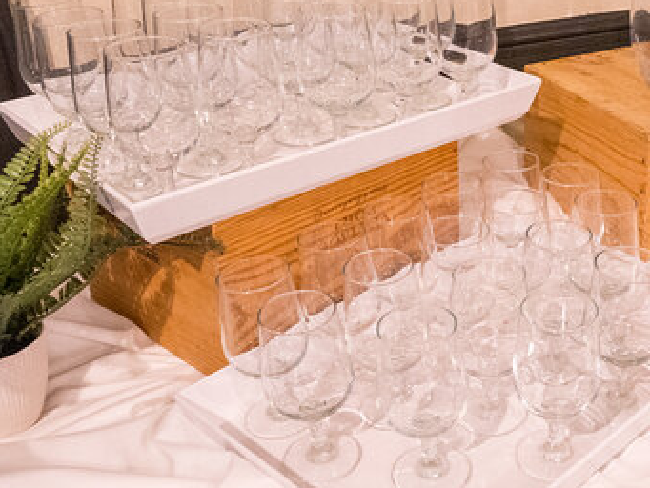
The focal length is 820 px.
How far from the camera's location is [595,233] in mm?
1045

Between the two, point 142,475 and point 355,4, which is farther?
point 355,4

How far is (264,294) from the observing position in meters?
1.03

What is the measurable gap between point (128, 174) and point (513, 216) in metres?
0.52

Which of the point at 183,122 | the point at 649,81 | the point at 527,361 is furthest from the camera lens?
the point at 649,81

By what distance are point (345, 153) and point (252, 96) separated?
0.17 meters

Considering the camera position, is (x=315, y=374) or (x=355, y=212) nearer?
(x=315, y=374)

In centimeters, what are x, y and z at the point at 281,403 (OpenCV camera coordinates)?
(-4, 17, 90)

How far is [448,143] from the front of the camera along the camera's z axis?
122cm

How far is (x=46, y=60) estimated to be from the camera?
1.14m

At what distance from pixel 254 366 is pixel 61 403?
285mm

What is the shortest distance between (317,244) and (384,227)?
0.35 ft

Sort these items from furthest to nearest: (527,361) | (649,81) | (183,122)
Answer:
1. (649,81)
2. (183,122)
3. (527,361)

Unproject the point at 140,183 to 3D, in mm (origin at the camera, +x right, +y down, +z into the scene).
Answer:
(-207, -71, 989)

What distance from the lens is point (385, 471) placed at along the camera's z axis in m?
0.88

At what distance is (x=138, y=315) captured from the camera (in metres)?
1.27

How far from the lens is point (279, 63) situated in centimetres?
114

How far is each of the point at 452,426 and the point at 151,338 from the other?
1.79ft

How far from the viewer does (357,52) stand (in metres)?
1.13

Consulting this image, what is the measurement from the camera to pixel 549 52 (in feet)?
5.74

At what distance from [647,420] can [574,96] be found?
22.4 inches

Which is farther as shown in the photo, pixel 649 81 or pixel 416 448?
pixel 649 81

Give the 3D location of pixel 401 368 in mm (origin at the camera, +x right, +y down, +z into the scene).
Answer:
(84, 133, 889)
